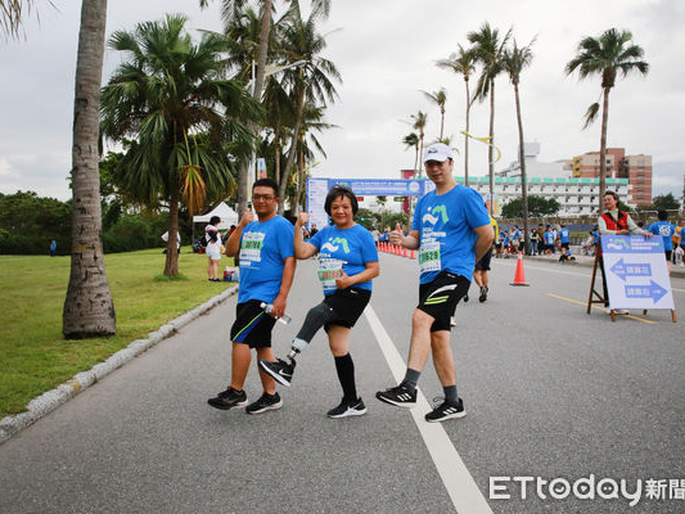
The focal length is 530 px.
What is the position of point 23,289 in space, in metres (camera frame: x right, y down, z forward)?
(-8.55, 0.88, 14.25)

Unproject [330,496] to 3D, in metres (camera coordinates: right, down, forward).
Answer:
(-0.06, 1.25, 2.78)

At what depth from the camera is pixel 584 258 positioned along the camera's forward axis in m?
28.8

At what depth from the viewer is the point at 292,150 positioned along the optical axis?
103ft

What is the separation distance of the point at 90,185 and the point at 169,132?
8.35 meters

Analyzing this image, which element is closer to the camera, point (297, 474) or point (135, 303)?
point (297, 474)

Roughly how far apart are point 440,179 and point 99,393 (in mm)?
3586

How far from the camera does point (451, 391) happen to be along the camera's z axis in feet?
13.1

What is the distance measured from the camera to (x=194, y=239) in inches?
1857

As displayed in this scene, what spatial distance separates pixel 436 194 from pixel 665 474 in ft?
7.61

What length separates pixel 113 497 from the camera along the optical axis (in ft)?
9.26

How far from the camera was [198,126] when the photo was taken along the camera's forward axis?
1509cm

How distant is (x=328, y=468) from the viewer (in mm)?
3128

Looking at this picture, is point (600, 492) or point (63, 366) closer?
point (600, 492)

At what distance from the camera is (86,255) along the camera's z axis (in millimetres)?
6843

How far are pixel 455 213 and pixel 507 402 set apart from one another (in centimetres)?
162

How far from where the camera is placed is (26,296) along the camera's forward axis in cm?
1256

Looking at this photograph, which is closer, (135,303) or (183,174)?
(135,303)

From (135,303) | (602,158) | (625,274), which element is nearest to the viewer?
(625,274)

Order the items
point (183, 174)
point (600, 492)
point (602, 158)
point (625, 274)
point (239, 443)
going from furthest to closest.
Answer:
point (602, 158)
point (183, 174)
point (625, 274)
point (239, 443)
point (600, 492)

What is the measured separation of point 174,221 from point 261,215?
12.7 metres

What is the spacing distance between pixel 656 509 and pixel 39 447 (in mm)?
3732

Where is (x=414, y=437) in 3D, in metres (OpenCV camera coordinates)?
(0.49, 1.22, 3.61)
